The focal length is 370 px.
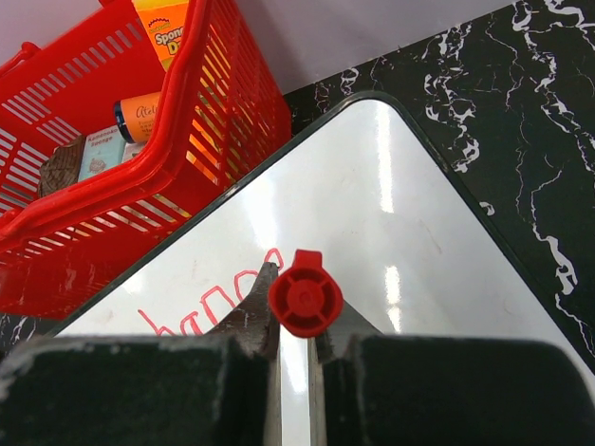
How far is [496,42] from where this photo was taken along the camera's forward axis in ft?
1.450

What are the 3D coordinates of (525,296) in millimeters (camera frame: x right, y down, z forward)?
(112, 36, 178)

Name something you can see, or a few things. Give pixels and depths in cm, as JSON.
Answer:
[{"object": "red marker", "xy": [303, 293], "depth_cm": 8.8}]

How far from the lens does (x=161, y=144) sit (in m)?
0.218

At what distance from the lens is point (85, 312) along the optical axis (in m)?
0.245

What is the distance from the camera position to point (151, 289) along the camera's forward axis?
9.22 inches

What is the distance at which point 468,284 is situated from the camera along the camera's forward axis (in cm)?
18.7

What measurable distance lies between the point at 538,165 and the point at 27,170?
679mm

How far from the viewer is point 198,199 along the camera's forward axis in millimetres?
274

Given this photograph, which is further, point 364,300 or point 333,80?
point 333,80

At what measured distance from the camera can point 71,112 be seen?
0.551 m

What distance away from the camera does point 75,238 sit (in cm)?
30.7

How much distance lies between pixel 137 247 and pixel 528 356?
13.17 inches

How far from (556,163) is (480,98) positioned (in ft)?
0.387

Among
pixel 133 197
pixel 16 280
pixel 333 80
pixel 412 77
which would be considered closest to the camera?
pixel 133 197

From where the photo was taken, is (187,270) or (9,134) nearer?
(187,270)

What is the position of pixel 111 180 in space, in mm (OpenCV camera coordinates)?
(-111, -25, 223)

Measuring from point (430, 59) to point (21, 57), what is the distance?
53.1cm
